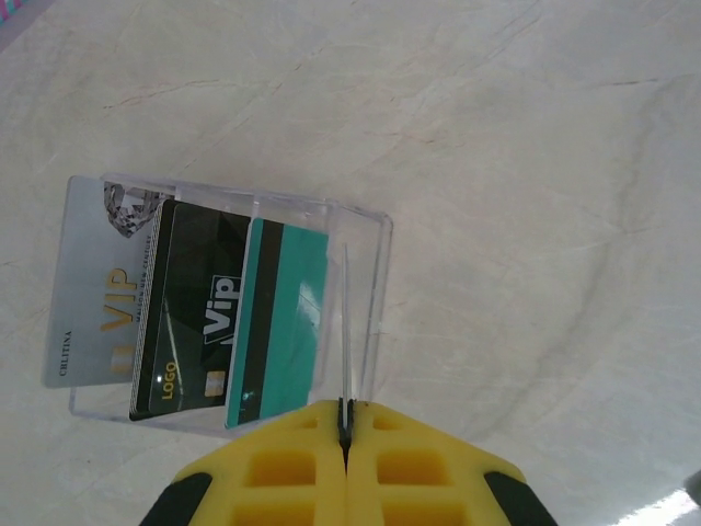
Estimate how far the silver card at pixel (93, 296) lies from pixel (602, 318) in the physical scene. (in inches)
8.8
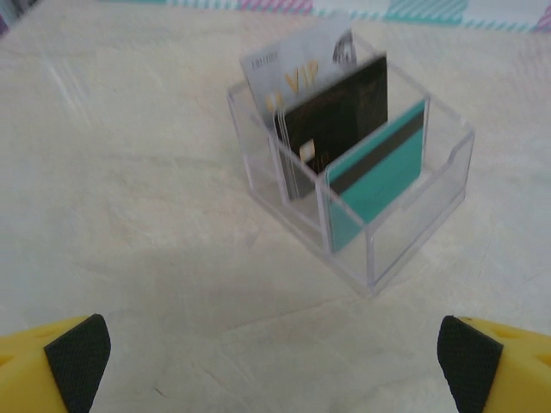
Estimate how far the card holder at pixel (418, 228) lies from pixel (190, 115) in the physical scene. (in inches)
7.1
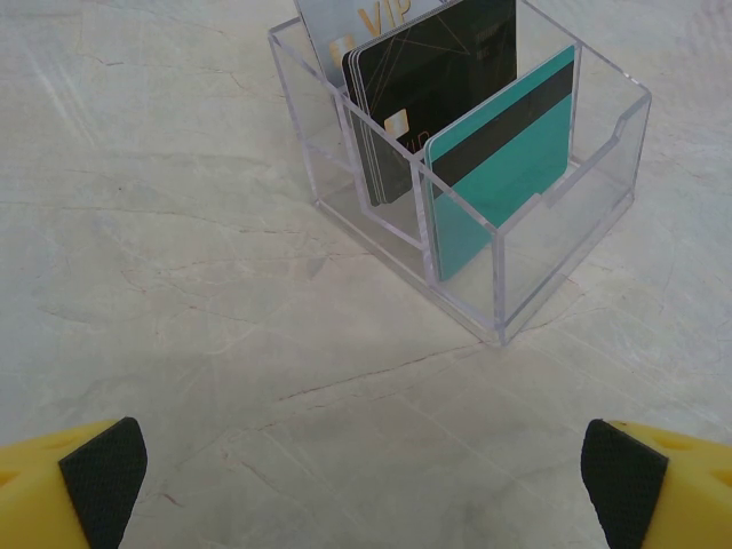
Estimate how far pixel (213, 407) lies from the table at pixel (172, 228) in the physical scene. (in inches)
3.1
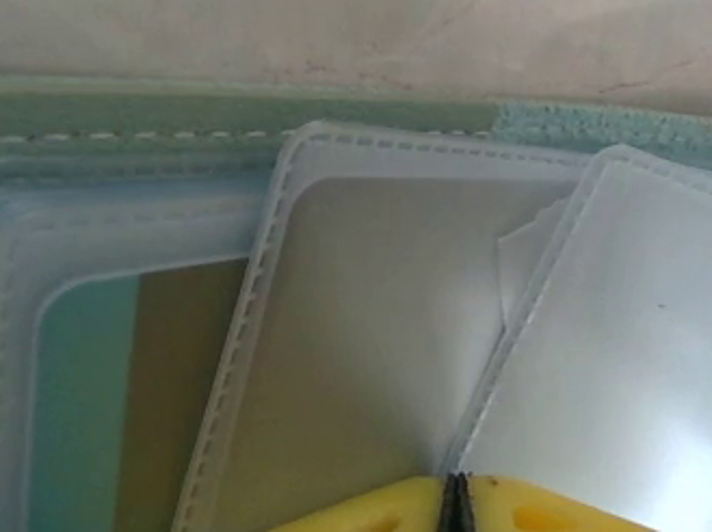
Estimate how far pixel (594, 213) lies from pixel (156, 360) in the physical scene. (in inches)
2.0
